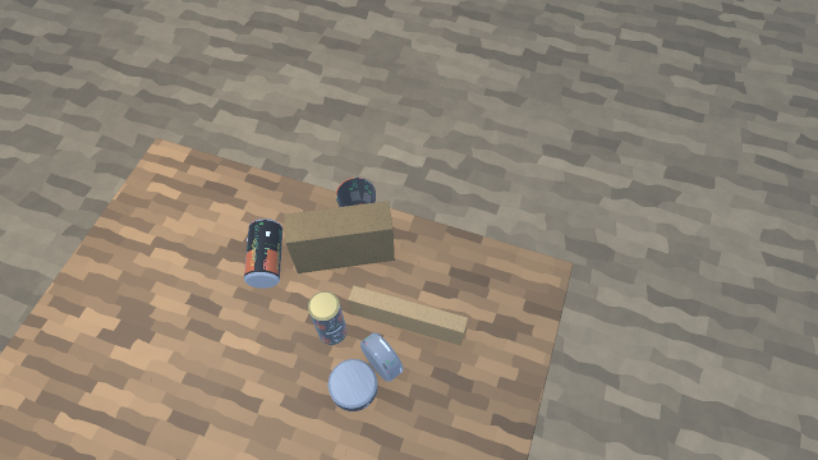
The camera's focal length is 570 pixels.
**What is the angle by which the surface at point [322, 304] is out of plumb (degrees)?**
90

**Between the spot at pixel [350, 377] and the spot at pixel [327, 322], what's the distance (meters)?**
0.114

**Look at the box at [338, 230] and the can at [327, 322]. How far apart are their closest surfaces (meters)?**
0.103

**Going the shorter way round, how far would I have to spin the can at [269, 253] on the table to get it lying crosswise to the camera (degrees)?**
87

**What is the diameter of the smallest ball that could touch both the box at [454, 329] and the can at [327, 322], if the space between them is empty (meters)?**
0.022

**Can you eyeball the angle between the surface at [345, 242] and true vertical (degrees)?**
1

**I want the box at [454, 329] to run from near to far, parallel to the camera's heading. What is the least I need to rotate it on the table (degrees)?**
73

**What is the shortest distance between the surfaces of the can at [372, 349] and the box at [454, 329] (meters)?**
0.038

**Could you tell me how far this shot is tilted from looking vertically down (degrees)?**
30

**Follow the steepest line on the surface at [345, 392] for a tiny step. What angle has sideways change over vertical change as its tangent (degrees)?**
90

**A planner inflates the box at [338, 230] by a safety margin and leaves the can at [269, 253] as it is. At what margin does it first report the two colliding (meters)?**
0.023

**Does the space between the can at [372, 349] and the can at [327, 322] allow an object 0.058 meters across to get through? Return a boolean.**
False

